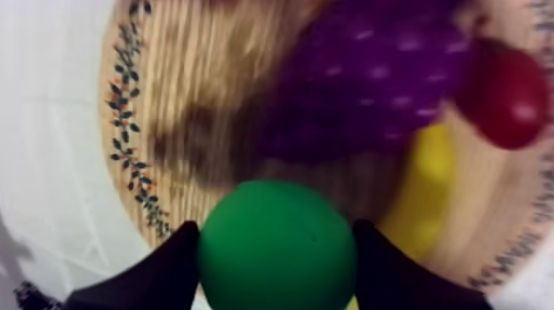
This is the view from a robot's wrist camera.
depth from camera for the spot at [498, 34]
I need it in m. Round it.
0.13 metres

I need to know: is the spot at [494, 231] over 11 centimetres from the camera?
Yes

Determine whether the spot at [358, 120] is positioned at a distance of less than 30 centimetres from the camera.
Yes

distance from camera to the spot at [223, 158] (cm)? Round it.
20 centimetres

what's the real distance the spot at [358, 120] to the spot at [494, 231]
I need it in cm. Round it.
13 centimetres

